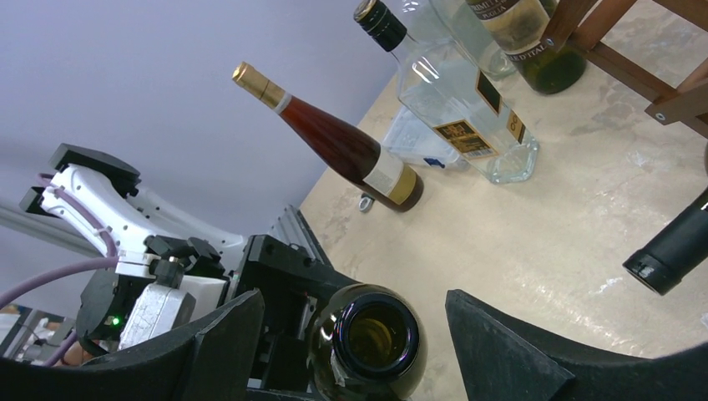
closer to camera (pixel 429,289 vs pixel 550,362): pixel 550,362
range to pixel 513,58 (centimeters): 46
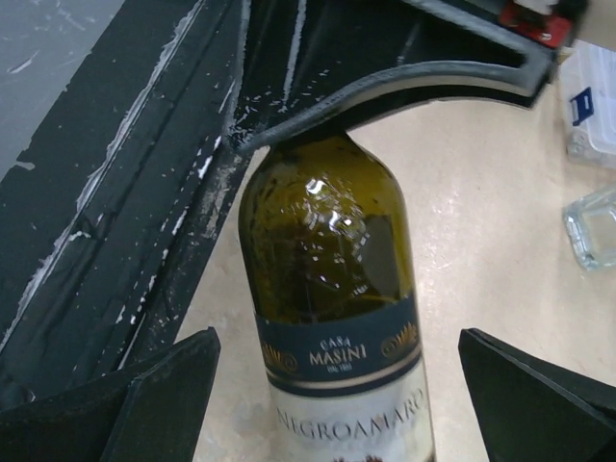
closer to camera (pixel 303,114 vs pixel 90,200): pixel 303,114
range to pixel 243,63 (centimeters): 16
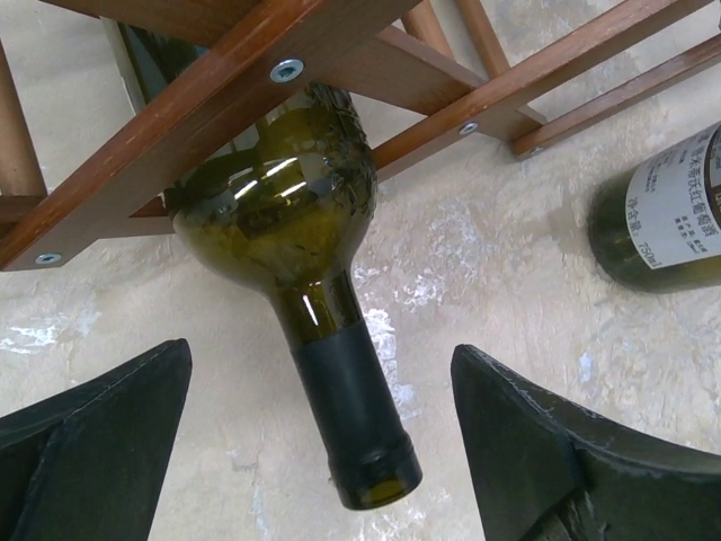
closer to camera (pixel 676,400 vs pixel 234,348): pixel 234,348
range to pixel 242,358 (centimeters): 24
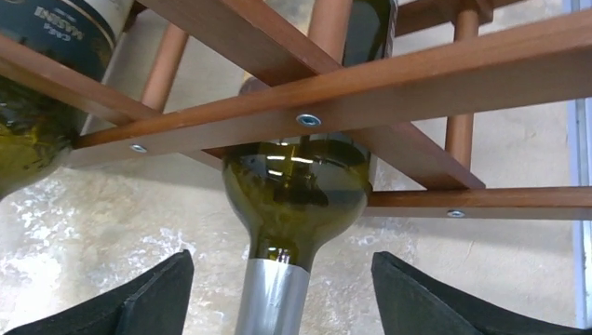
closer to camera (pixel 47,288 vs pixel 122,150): pixel 122,150
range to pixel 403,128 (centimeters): 15
